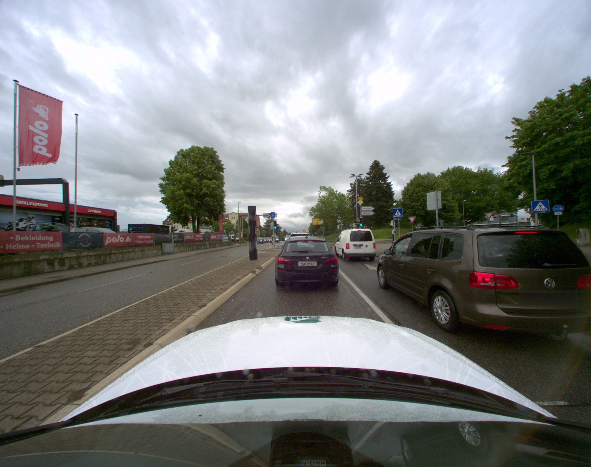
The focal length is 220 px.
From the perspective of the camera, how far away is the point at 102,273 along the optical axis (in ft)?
36.7

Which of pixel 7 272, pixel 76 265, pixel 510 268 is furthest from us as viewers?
pixel 76 265

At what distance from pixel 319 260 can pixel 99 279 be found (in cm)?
953

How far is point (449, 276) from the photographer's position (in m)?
3.36

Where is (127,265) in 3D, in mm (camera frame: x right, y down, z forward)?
(-10772, 2026, 13803)

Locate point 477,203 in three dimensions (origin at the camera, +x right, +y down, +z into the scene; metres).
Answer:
(46.87, -7.44, 58.17)

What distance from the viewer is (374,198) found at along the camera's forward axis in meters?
57.2

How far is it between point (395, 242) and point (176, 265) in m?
11.8

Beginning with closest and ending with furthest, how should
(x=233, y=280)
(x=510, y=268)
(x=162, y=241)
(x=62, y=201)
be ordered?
1. (x=510, y=268)
2. (x=233, y=280)
3. (x=162, y=241)
4. (x=62, y=201)

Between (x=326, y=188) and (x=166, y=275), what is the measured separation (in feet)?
160

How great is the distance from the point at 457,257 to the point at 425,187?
62621mm

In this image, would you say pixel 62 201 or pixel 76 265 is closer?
pixel 76 265

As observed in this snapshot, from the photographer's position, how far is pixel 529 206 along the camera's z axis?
45.5 ft

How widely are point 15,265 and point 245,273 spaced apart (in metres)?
10.6

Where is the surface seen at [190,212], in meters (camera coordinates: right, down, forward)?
(-17.68, -3.09, 35.64)

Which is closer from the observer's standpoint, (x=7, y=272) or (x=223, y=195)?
(x=7, y=272)

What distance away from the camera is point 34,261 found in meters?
10.4

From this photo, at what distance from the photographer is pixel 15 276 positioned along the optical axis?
9665 mm

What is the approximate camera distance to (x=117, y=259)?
15.1 m

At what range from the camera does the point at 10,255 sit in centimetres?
992

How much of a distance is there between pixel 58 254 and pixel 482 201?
255ft

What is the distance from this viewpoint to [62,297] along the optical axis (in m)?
6.22

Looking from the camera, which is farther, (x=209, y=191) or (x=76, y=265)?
(x=209, y=191)
